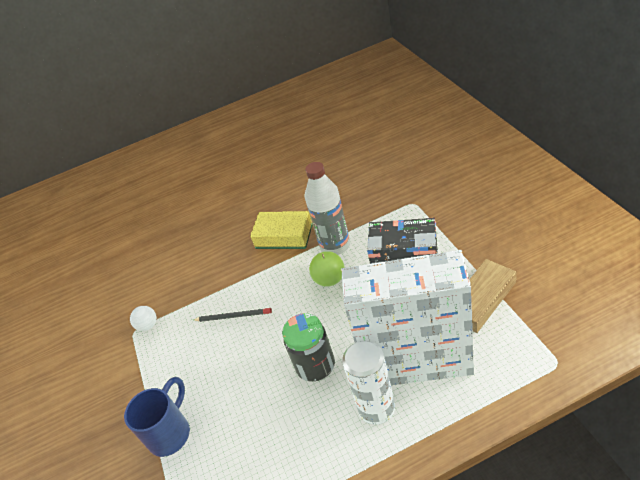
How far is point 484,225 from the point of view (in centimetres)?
104.4

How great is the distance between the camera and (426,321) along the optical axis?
754 millimetres

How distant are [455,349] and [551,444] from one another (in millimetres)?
882

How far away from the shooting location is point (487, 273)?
933mm

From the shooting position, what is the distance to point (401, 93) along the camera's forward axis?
1.39 metres

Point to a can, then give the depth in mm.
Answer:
(369, 381), 740 mm

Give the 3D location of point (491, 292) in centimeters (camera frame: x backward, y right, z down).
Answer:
(-90.6, 26.3, 8.0)

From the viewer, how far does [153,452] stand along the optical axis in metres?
0.85

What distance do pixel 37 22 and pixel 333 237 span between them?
782 mm

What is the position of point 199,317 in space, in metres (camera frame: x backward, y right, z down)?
(-1.015, -0.207, 0.133)

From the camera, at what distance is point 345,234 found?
1.05m

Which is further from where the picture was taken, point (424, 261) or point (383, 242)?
point (383, 242)

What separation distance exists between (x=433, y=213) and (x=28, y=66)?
3.006ft

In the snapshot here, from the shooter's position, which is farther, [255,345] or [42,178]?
[42,178]

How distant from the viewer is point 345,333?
942 millimetres

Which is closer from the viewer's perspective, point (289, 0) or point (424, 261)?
point (424, 261)

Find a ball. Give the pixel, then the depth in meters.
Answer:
(143,318), 1.003 meters

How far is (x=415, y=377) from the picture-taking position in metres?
0.85

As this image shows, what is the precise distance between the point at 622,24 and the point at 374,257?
0.48 meters
